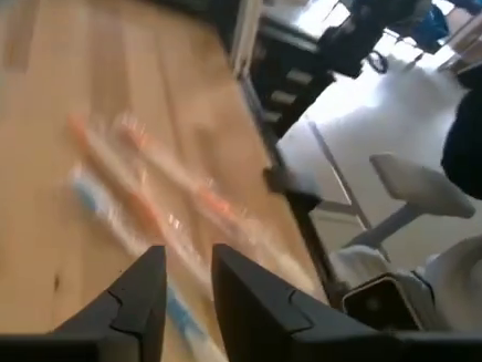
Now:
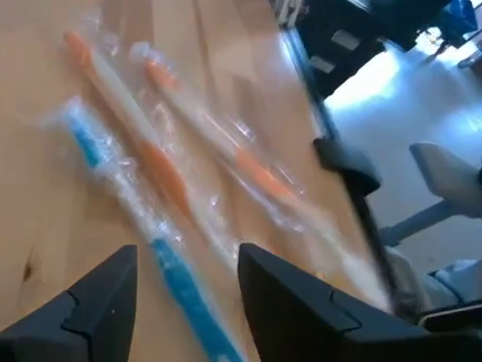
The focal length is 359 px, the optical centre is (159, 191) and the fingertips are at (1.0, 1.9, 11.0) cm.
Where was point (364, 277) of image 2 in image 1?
[296, 272]
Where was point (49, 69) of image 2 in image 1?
[57, 147]
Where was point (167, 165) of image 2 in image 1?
[144, 205]
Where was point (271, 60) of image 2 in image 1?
[227, 108]
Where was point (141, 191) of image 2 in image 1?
[126, 225]
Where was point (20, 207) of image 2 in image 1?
[47, 245]
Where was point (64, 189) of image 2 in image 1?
[74, 230]
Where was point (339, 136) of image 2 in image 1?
[287, 163]
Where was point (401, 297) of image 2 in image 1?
[337, 286]
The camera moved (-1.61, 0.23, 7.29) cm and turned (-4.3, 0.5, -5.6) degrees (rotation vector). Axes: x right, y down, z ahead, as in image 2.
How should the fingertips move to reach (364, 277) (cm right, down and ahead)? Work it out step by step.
In image 1: (296, 272)
Lens distortion: small
Without the rotation = (296, 272) rotated by (4.3, -0.5, 5.6) degrees = (283, 256)
Disparity in x = 283 - 364 = -81 px
Pixels from centre = 283 - 159 = 124 px
Depth = (focal length * move right - pixels from centre * move ahead) / disparity = (359 * (-1.61) - 124 * 7.29) / (-81) = (-577.99 - 903.96) / (-81) = -1481.95 / (-81) = 18.3 cm
Right of the camera ~ 10.6 cm
Down from the camera ~ 4.4 cm
From the fingertips = (right, down, depth) - fingertips = (10.6, 4.4, 18.3) - (1.0, 1.9, 11.0) = (9.6, 2.5, 7.3) cm
Between the fingers? no
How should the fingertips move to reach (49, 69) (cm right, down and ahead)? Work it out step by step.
In image 1: (57, 147)
Lens distortion: small
Without the rotation = (57, 147) rotated by (4.3, -0.5, 5.6) degrees = (58, 109)
Disparity in y = 109 - 69 = 40 px
Pixels from centre = 109 - 191 = -82 px
Depth = (focal length * move down - pixels from centre * move ahead) / disparity = (359 * 0.23 - (-82) * 7.29) / 40 = (82.57 - (-597.78)) / 40 = 680.35 / 40 = 17.0 cm
Right of the camera = (x - centre x) * depth / focal length = (49 - 159) * 17.0 / 359 = -5.2 cm
Down from the camera = (y - centre y) * depth / focal length = (69 - 191) * 17.0 / 359 = -5.8 cm
From the fingertips = (right, down, depth) - fingertips = (-5.2, -5.8, 17.0) - (1.0, 1.9, 11.0) = (-6.2, -7.7, 6.0) cm
Between the fingers? no
